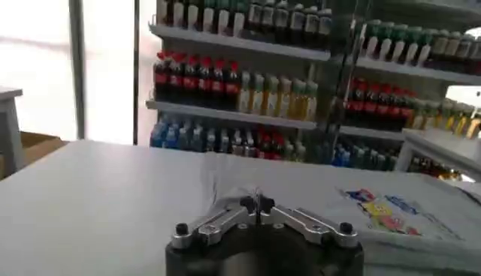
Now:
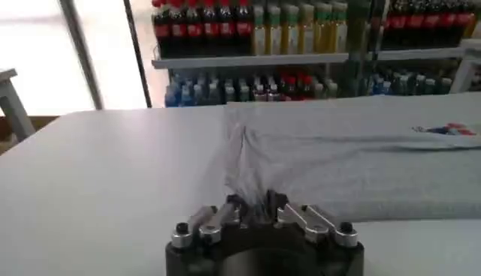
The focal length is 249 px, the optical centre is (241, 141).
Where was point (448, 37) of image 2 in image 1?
[393, 125]
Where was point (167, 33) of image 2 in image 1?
[165, 80]
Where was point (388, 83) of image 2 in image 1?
[348, 153]
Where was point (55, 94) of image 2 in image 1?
[40, 112]
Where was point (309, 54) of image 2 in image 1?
[284, 118]
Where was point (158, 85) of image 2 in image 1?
[147, 122]
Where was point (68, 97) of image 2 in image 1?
[52, 117]
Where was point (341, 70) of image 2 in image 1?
[309, 135]
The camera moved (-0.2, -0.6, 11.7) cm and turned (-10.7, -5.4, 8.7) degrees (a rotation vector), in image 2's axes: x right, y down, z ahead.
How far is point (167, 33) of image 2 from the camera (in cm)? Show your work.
Match in image 1: (165, 80)
Lens distortion: small
With the camera's turn undone = (165, 80) rotated by (10.7, 5.4, -8.7) degrees = (174, 42)
Parallax in y = 42 - 33 = 9 px, too small to triangulate
Depth by eye ≈ 103.7 cm
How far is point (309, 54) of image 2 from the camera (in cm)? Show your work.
Match in image 1: (284, 118)
Lens distortion: small
With the camera's turn undone = (284, 118) rotated by (10.7, 5.4, -8.7) degrees = (303, 60)
Parallax in x = 303 - 309 = -6 px, too small to triangulate
Depth by eye ≈ 111.6 cm
